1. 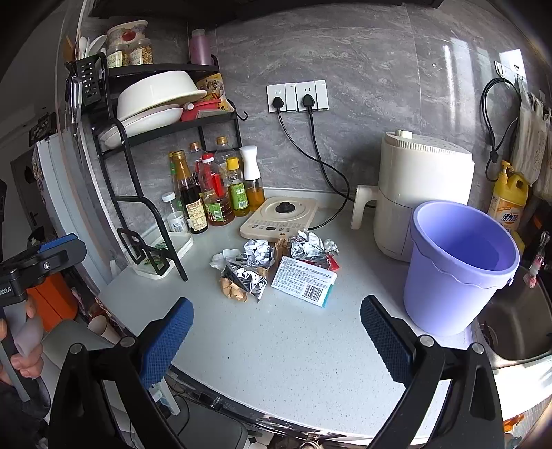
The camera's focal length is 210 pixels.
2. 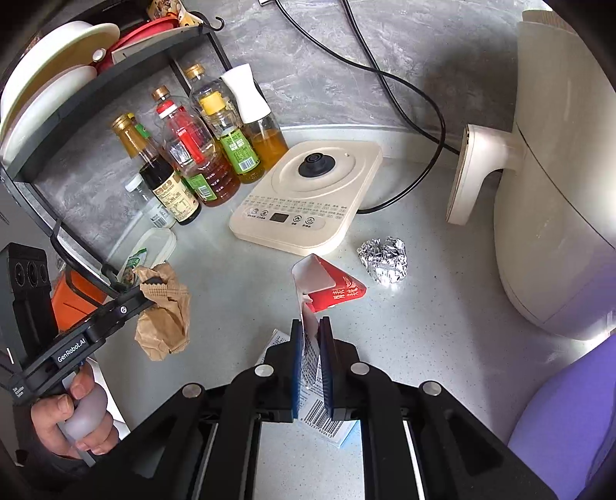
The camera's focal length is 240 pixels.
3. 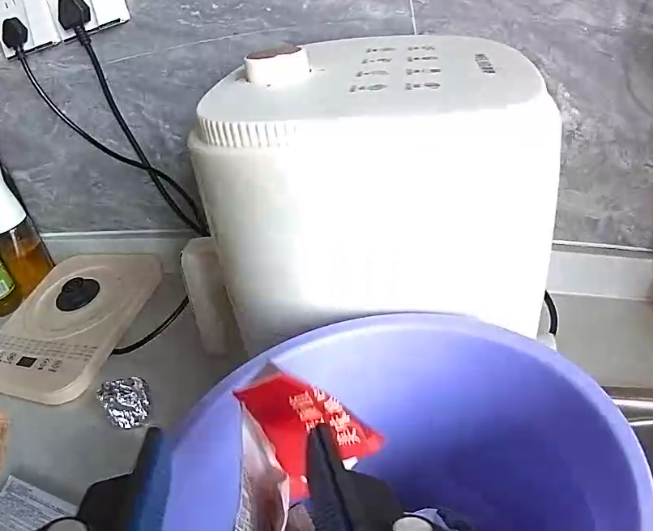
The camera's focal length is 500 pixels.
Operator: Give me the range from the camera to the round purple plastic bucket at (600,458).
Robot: Approximately 16.8 centimeters.
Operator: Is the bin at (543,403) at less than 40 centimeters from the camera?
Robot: Yes.
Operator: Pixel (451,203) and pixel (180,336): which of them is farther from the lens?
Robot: Pixel (180,336).
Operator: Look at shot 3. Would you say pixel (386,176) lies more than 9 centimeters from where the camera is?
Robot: Yes.
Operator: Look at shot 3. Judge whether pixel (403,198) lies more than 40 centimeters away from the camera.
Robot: No.
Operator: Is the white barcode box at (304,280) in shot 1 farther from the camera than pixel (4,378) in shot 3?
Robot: No.
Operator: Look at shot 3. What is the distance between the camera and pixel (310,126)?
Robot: Approximately 20.7 centimeters.
